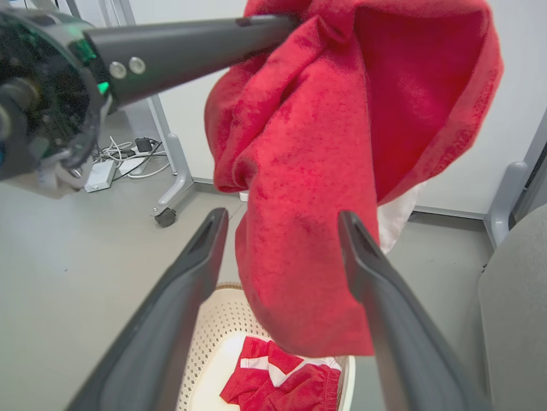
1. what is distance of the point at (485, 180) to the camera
66 cm
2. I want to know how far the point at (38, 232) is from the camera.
100 cm
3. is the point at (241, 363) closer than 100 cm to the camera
Yes
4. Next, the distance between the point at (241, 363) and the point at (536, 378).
46 cm
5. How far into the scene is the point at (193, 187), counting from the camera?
111 cm
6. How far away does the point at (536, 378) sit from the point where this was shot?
28 cm
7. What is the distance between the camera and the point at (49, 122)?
8 cm
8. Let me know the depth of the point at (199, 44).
10 cm
